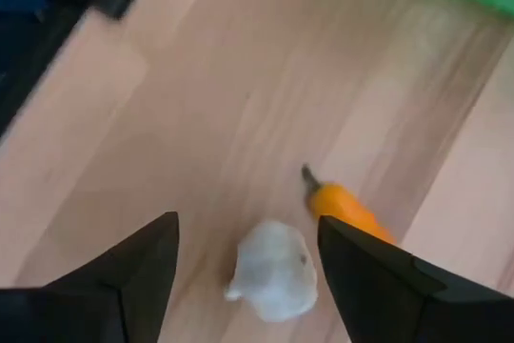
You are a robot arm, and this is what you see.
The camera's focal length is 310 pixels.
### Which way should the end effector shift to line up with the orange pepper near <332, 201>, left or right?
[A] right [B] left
[A]

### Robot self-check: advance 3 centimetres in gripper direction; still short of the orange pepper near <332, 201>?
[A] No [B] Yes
[A]

